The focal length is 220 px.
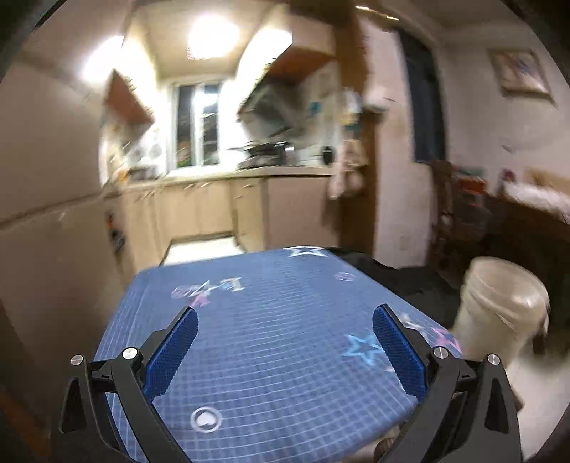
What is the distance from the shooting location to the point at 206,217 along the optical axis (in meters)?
2.55

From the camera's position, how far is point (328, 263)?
1.937 ft

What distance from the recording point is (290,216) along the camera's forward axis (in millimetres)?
1310

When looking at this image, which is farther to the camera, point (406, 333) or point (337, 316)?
point (337, 316)

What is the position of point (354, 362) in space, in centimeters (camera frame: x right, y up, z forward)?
(9.8, -16.8, 26.0)

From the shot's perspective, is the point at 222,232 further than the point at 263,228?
Yes

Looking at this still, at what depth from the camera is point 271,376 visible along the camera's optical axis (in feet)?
0.81

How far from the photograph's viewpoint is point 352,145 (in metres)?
1.11

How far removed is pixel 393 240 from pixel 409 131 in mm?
746

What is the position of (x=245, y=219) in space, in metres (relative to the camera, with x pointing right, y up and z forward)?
(-0.329, 0.194, 1.835)

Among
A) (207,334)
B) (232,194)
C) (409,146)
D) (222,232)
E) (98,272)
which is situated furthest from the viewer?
(222,232)

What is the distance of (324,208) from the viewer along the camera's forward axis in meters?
1.38

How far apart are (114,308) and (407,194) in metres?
1.66

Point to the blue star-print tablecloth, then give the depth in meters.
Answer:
(271, 321), 0.363 meters

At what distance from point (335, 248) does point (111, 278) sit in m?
1.17

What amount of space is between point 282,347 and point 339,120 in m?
1.31

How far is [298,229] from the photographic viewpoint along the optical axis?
1350mm

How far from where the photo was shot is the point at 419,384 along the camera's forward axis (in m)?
0.06

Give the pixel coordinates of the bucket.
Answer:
(499,306)
